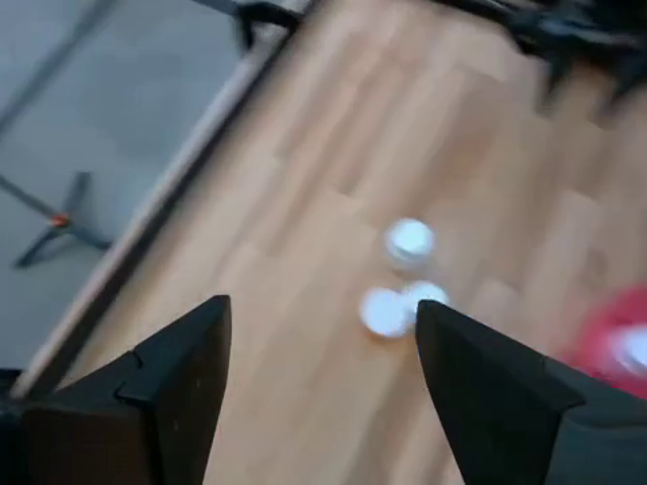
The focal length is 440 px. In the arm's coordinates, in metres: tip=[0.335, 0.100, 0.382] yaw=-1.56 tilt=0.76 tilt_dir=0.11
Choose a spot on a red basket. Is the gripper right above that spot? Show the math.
Red basket: pixel (612, 353)
Where the gripper would land: (337, 408)
Gap right in the image ≈ 0.261 m
Gap up in the image ≈ 0.041 m
Image right, in the arm's axes = (cos(yaw), sin(yaw)) = (cos(-1.56), sin(-1.56)) = (0.011, -1.000)
Image up, in the arm's axes = (-sin(yaw), cos(yaw)) = (1.000, 0.011)
Move = gap right * image right + gap up * image up = 0.261 * (0.011, -1.000) + 0.041 * (1.000, 0.011) = (0.044, -0.261) m
Target = tip + move = (0.335, 0.100) + (0.044, -0.261) = (0.379, -0.161) m
Distance to move = sqrt(0.044^2 + (-0.261)^2) = 0.265 m
Lined up (within 0.02 m)? 0.265 >= 0.02, so no
